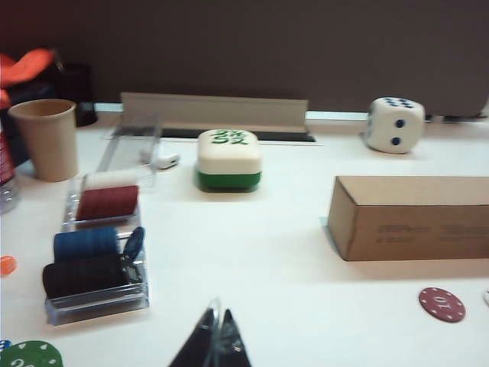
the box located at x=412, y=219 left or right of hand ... right
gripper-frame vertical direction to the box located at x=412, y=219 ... down
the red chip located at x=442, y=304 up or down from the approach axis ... down
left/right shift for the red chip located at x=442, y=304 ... right 18 centimetres
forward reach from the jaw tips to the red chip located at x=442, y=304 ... 16 centimetres
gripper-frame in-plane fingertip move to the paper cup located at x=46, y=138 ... left 24 centimetres, then down 8 centimetres
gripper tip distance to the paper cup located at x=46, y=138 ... 42 centimetres
